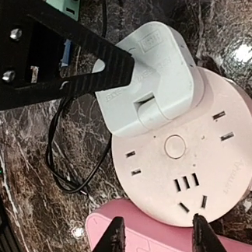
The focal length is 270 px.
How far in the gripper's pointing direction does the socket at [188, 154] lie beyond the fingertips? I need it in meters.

0.060 meters

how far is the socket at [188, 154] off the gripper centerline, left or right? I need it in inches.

right 0.7 inches

